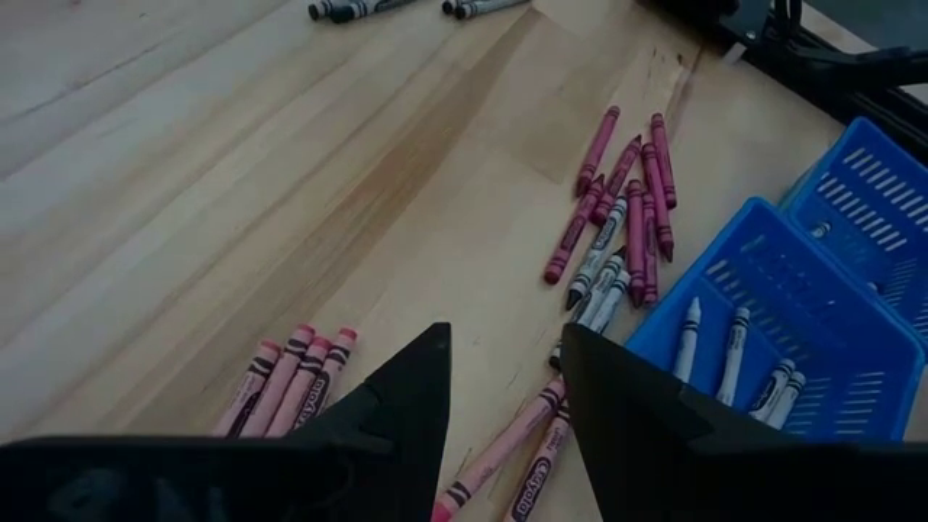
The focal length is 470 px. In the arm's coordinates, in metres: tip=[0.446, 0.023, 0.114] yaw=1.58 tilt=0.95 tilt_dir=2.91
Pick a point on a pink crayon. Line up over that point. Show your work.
Pink crayon: at (479, 471)
Where the gripper would land: (411, 443)
Offset right in the picture ≈ 0.029 m
Offset up in the picture ≈ -0.011 m
Picture right, in the arm's axes = (cos(yaw), sin(yaw)) = (cos(1.58), sin(1.58)) = (-0.009, 1.000)
Picture up, in the arm's axes = (-sin(yaw), cos(yaw)) = (-1.000, -0.009)
Move = offset right × picture right + offset up × picture up = 0.029 × (-0.009, 1.000) + (-0.011) × (-1.000, -0.009) = (0.011, 0.029) m
New position = tip + move = (0.446, 0.023) + (0.011, 0.029) = (0.457, 0.052) m
Length of the move = √(0.011² + 0.029²) = 0.031 m
Already lined up (within 0.02 m)? 0.031 ≥ 0.02, so no
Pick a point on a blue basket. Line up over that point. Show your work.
Blue basket: at (761, 270)
Where the gripper would land: (411, 443)
Offset right in the picture ≈ 0.190 m
Offset up in the picture ≈ 0.097 m
Picture right, in the arm's axes = (cos(yaw), sin(yaw)) = (cos(1.58), sin(1.58)) = (-0.009, 1.000)
Picture up, in the arm's axes = (-sin(yaw), cos(yaw)) = (-1.000, -0.009)
Move = offset right × picture right + offset up × picture up = 0.190 × (-0.009, 1.000) + 0.097 × (-1.000, -0.009) = (-0.099, 0.189) m
New position = tip + move = (0.446, 0.023) + (-0.099, 0.189) = (0.347, 0.212) m
Length of the move = √((-0.099)² + 0.189²) = 0.213 m
Already lined up (within 0.02 m)? 0.213 ≥ 0.02, so no
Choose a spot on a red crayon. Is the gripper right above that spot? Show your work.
Red crayon: at (558, 260)
Where the gripper would land: (411, 443)
Offset right in the picture ≈ 0.074 m
Offset up in the picture ≈ 0.098 m
Picture right, in the arm's axes = (cos(yaw), sin(yaw)) = (cos(1.58), sin(1.58)) = (-0.009, 1.000)
Picture up, in the arm's axes = (-sin(yaw), cos(yaw)) = (-1.000, -0.009)
Move = offset right × picture right + offset up × picture up = 0.074 × (-0.009, 1.000) + 0.098 × (-1.000, -0.009) = (-0.099, 0.073) m
New position = tip + move = (0.446, 0.023) + (-0.099, 0.073) = (0.347, 0.096) m
Length of the move = √((-0.099)² + 0.073²) = 0.123 m
Lined up (within 0.02 m)? 0.123 ≥ 0.02, so no
